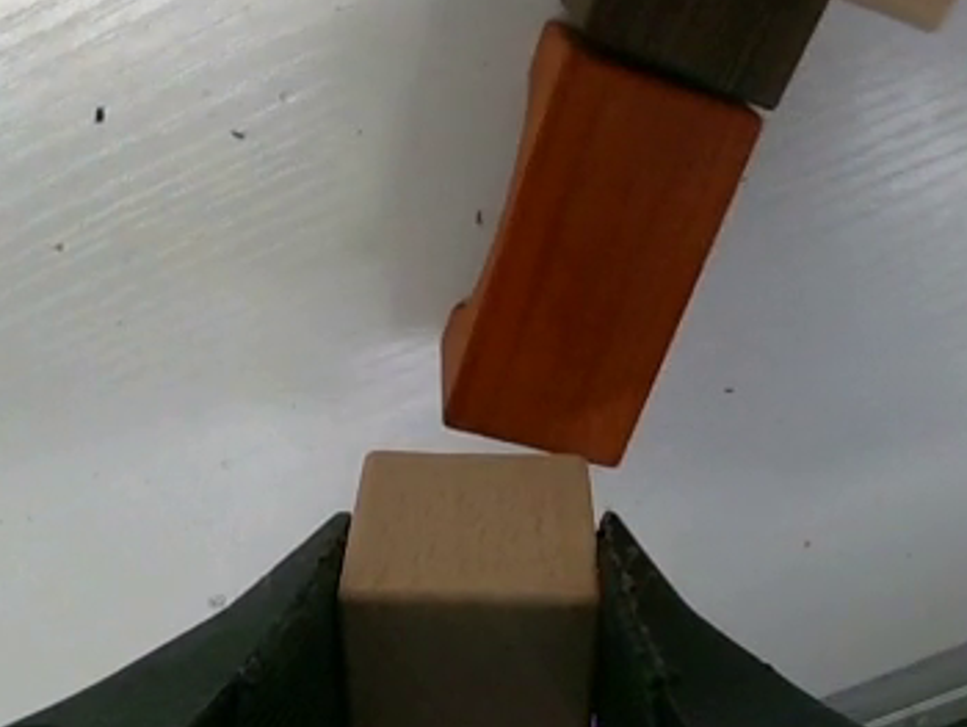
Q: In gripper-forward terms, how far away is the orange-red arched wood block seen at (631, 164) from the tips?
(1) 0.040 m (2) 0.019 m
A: (1) 0.040 m
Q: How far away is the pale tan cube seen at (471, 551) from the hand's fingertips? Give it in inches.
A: 0.6 in.
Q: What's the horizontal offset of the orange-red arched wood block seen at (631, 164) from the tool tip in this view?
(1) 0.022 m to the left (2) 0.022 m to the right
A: (2) 0.022 m to the right
